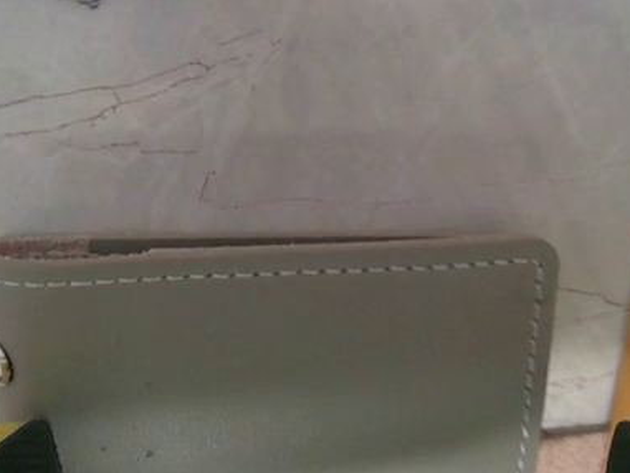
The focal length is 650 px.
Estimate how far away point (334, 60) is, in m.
0.091
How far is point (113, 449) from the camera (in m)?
0.092
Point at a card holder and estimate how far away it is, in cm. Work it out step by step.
Pixel: (270, 409)
Edge pixels: (0, 420), (539, 420)
Size in pixels = 539 - 0 = 539 px
Actual size: about 8.1 cm
Distance = focal length * actual size / size in pixels = 650 * 8.1 / 539 = 9.8 cm
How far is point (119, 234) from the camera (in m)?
0.096
